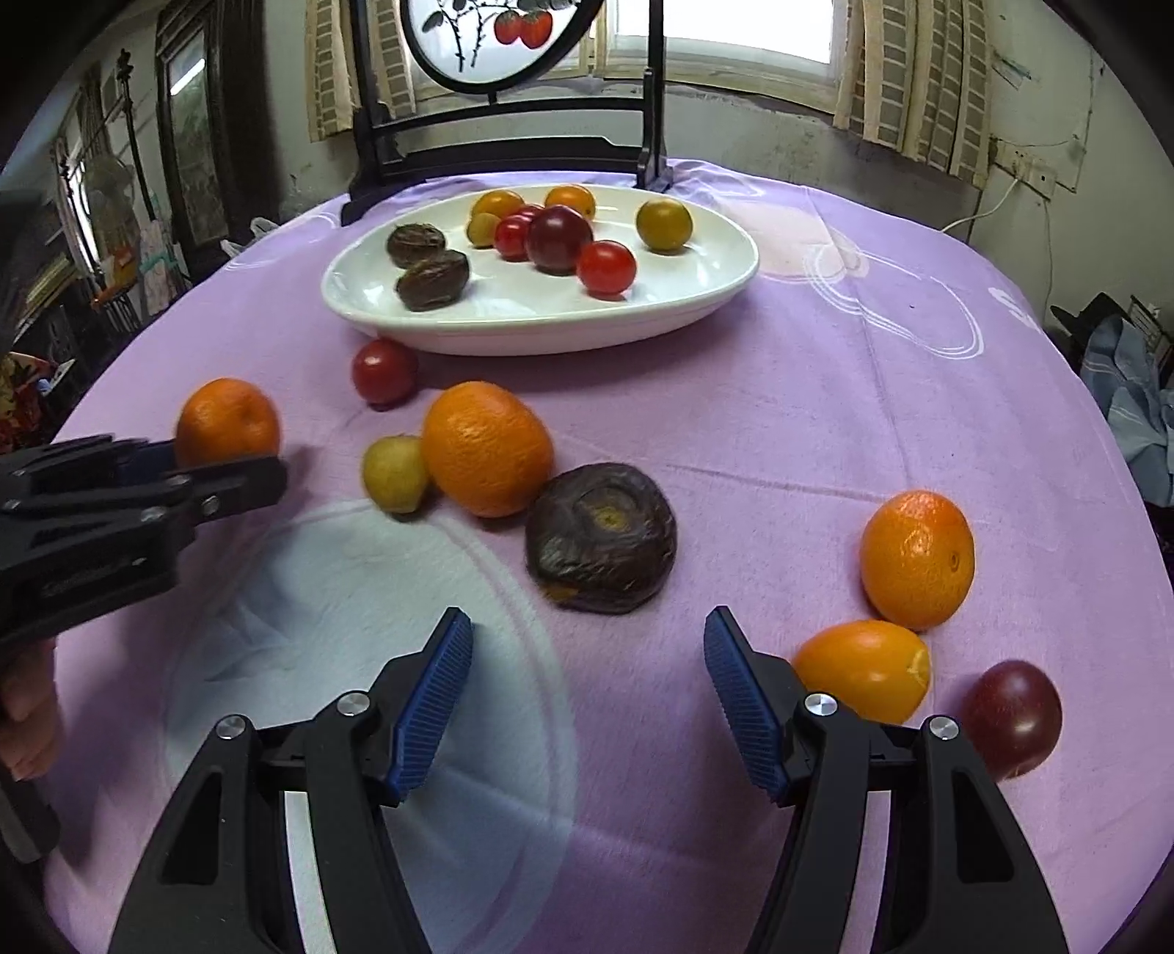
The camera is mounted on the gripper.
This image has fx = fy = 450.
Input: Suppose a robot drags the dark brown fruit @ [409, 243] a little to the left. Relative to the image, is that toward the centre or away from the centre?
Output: Away from the centre
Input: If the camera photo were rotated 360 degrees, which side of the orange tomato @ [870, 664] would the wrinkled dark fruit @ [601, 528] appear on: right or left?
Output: Left
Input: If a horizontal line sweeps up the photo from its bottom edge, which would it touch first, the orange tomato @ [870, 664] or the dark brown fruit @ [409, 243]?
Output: The orange tomato
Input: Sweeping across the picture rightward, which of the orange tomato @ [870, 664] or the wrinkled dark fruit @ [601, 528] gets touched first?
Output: The wrinkled dark fruit
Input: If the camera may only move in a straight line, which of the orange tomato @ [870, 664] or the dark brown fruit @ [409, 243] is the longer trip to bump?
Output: The dark brown fruit
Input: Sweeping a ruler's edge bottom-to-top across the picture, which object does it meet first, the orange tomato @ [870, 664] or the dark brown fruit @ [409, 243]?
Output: The orange tomato
